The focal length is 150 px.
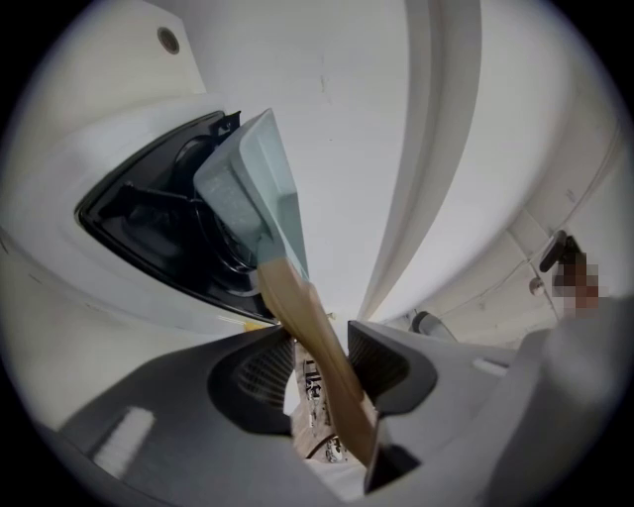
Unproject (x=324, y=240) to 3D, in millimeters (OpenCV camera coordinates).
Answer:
(36, -65, 805)

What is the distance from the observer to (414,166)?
534mm

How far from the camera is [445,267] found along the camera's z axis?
1.213 m

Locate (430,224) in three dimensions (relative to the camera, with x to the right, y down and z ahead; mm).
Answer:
(543, -135, 617)

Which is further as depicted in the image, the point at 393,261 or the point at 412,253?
the point at 393,261

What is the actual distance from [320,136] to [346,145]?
0.095 metres

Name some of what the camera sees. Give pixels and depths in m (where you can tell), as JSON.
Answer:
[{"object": "stove", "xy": [149, 222]}, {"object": "handle", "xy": [307, 318], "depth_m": 0.077}, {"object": "pan", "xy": [253, 193]}]

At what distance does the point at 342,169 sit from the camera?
1.694ft

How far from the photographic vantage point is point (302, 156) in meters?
0.455

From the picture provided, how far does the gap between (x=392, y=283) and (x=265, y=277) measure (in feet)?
4.280

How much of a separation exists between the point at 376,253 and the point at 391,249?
0.380 feet

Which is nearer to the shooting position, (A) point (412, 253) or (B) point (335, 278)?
(A) point (412, 253)

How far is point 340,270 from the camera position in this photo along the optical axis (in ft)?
3.603

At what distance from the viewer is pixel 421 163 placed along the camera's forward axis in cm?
52.4

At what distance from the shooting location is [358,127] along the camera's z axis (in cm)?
39.8

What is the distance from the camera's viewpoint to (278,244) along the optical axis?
0.084 metres

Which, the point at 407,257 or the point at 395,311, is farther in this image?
the point at 395,311

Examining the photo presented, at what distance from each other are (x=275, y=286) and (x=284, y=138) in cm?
49.7
